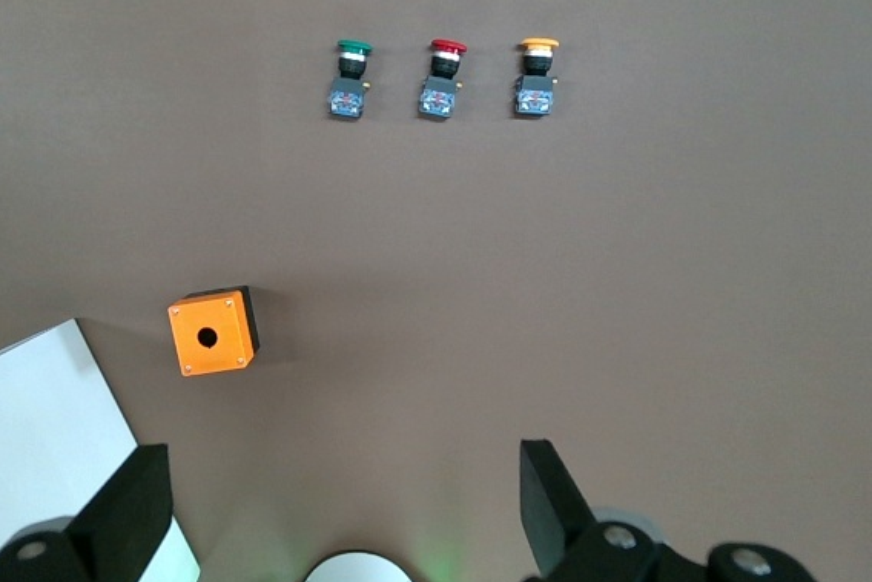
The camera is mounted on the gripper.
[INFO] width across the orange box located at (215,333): 84 millimeters
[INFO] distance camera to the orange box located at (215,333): 633 millimeters
